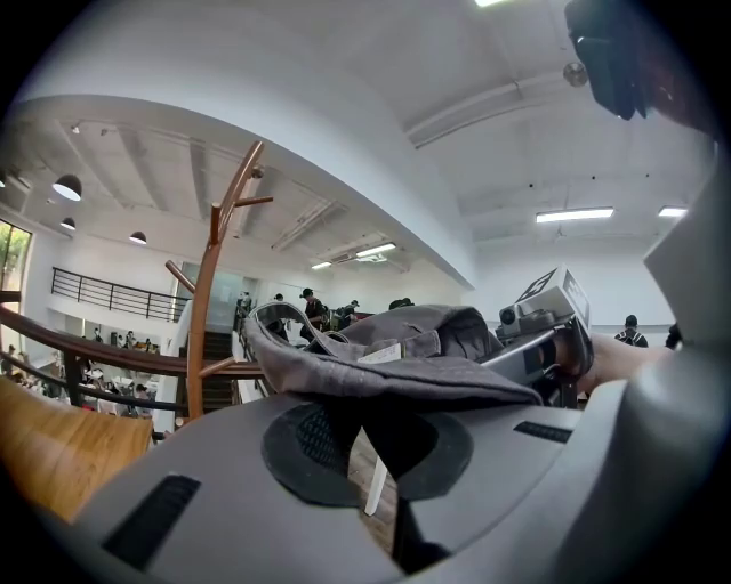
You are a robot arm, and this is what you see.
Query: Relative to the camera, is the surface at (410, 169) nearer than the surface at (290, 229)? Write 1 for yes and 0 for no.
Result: 1
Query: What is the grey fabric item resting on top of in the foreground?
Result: It is resting on the grey surface of the gripper, which has dark pads on it.
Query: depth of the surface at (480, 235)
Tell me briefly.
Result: The surface at (480, 235) sits about 283 cm away.
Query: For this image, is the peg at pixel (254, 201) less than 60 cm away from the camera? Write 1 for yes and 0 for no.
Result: 1
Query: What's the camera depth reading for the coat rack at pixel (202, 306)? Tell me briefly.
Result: It's 25 cm away.
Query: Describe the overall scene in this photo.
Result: This is a wide-angle view inside a large white room with a high ceiling and bright lights. A grey fabric item and part of a gripper fill the foreground, with a wooden stand with pegs behind them. Railings and several people in dark clothing can be seen in the background.
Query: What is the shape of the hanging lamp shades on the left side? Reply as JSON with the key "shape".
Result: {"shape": "dome"}
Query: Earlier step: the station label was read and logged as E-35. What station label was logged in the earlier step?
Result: The station label was logged as E-35.
